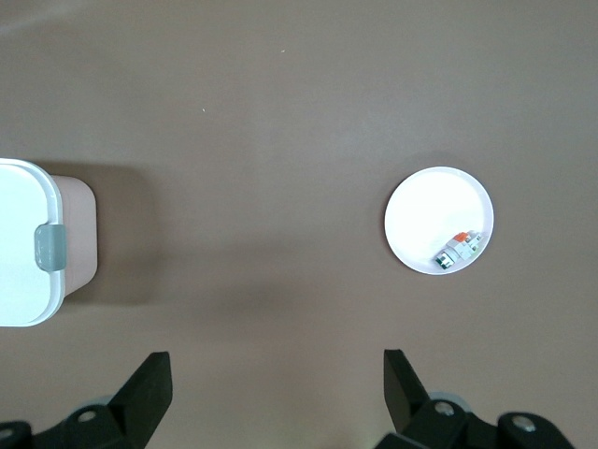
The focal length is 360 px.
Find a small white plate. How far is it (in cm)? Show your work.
Pixel: (441, 201)
Opposite edges: (439, 166), (439, 274)
Size in pixels = 274 − 166 = 108 px
Actual size ≈ 18.5 cm
Distance = focal length × actual size ÷ size in pixels = 360 × 18.5 ÷ 108 = 61.7 cm
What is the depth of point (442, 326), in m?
0.65
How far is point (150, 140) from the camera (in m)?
0.63
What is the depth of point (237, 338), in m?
0.67
